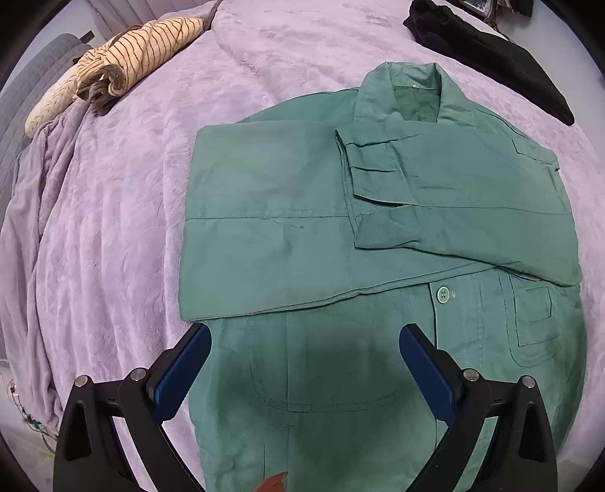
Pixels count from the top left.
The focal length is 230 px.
1. Camera-to-spot at pixel (308, 350) range? Report lengths in mm.
About 176 millimeters from the camera.
2. Camera-to-lilac blanket at (125, 189) range? Report lengths in mm.
About 258 millimeters from the camera.
3. Camera-to-green button-up jacket at (340, 235) range? Report lengths in mm.
About 196 millimeters from the camera.
4. Camera-to-spot at pixel (208, 223) range? Report lengths in mm.
About 215 millimeters from the camera.
5. Camera-to-spot at pixel (328, 335) range? Report lengths in mm.
About 178 millimeters from the camera.
6. Camera-to-spot at pixel (490, 164) range? Report lengths in mm.
About 195 millimeters from the camera.
7. The green button-up jacket at (340, 235) is how far from the spot at pixel (389, 426)? Report lengths in mm.
They're about 177 millimeters apart.
8. I need the actual distance from the spot at pixel (434, 402) to the lilac blanket at (125, 189), not the on-screen one. Report lengths in mm.
My estimate is 397 millimeters.
